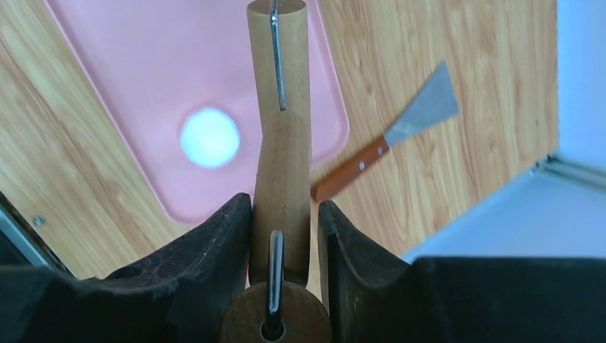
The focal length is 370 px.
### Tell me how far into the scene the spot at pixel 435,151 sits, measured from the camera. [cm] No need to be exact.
52cm.

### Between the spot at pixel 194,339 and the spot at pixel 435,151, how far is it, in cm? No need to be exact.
49cm.

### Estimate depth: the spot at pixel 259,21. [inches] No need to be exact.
7in.

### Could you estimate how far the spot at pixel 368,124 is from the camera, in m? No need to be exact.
0.46m.

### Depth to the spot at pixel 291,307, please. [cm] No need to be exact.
9cm.

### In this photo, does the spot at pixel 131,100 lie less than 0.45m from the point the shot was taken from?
Yes.

